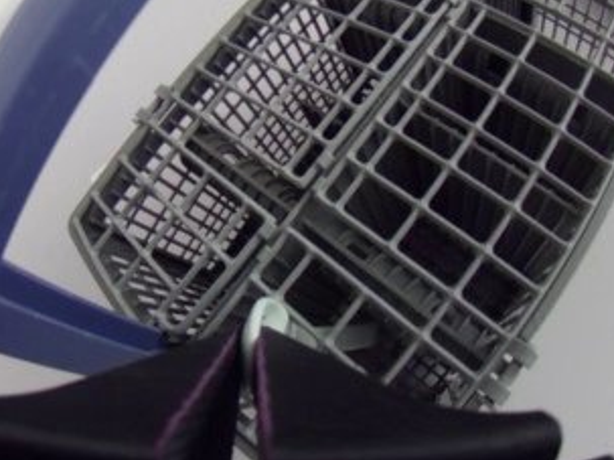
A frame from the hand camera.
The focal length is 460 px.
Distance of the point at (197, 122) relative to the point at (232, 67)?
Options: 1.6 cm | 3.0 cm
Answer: 3.0 cm
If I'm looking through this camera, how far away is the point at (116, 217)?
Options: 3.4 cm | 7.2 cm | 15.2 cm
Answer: 15.2 cm
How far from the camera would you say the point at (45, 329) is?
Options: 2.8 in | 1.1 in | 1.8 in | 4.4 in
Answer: 2.8 in
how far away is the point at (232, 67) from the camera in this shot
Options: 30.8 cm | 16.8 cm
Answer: 16.8 cm
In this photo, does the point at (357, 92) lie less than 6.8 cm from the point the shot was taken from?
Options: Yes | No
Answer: No
